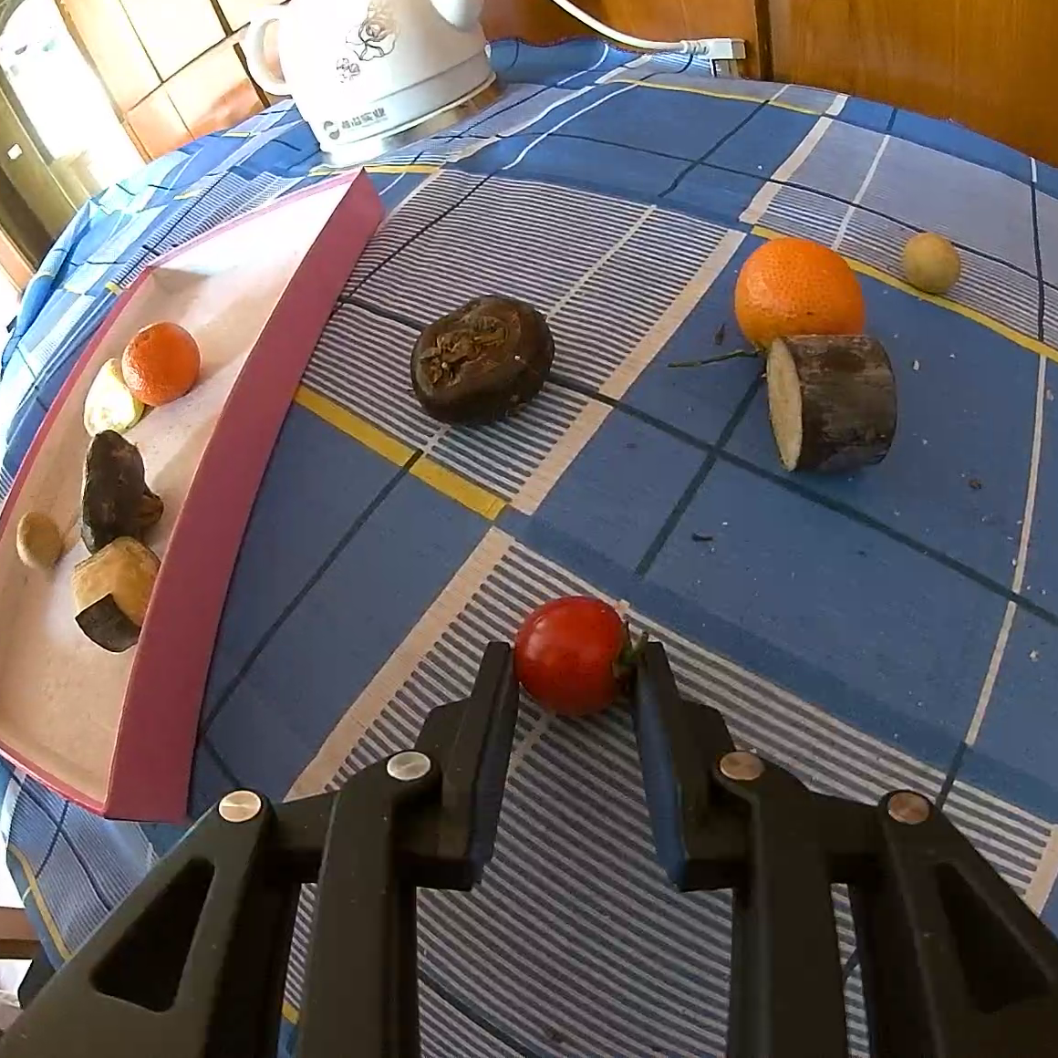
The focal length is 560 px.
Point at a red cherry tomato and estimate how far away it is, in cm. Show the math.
Location: (572, 653)
Edge pixels: (572, 596), (572, 717)
Size in the image = 717 - 596 = 121 px
True size ≈ 2.6 cm
Distance = focal length × true size / size in the image = 560 × 2.6 / 121 = 12.0 cm
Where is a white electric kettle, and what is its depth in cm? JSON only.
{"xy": [385, 46], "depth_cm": 25.6}
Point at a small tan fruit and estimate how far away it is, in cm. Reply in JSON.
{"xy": [932, 261], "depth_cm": 16.1}
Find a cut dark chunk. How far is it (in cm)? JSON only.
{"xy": [836, 402], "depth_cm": 12.0}
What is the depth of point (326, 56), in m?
0.253
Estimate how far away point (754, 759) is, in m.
0.080
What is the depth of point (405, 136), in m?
0.316
